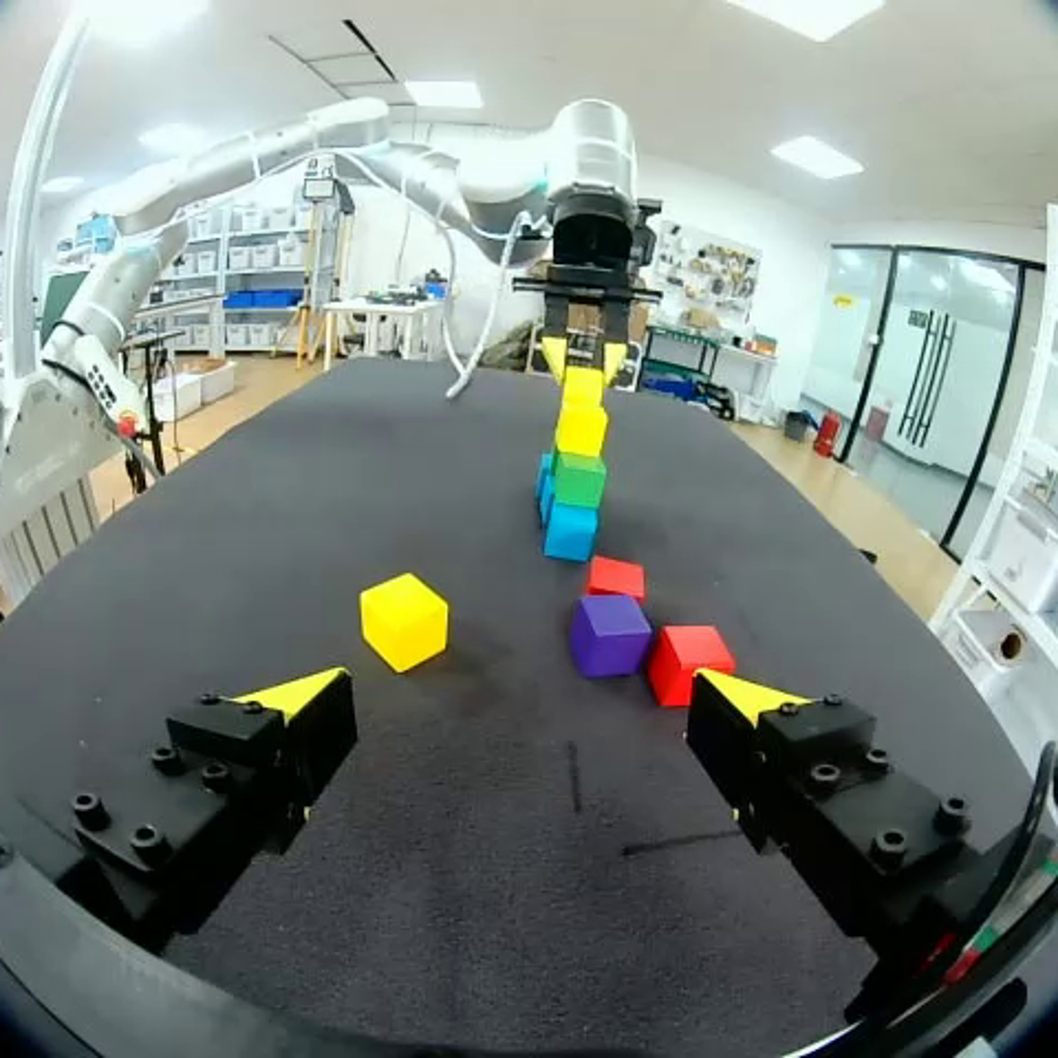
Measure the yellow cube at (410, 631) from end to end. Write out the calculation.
Real size: about 4.1 cm
Opposite edges: (386, 582), (424, 659)
Apparent size = sqrt((424 - 386)^2 + (659 - 582)^2) = 86 px
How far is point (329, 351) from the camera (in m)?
2.27
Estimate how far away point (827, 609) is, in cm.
30.7
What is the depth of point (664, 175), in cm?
368.1
